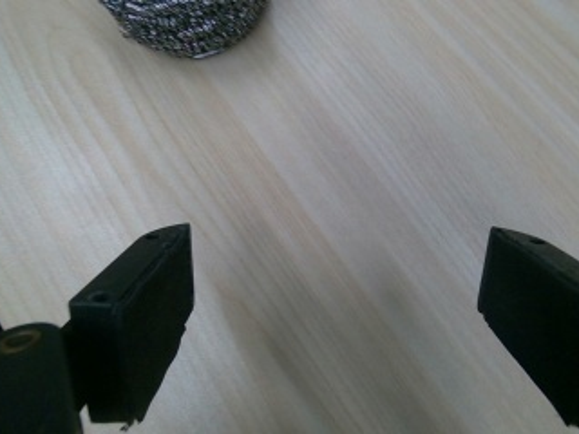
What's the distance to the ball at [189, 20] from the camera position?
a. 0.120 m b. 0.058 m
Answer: a
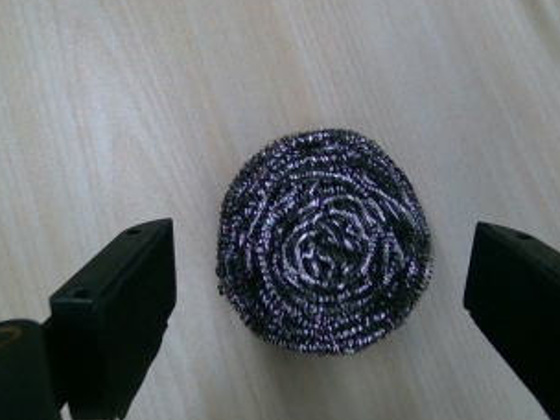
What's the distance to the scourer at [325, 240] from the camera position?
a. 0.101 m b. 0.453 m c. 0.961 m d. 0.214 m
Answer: a
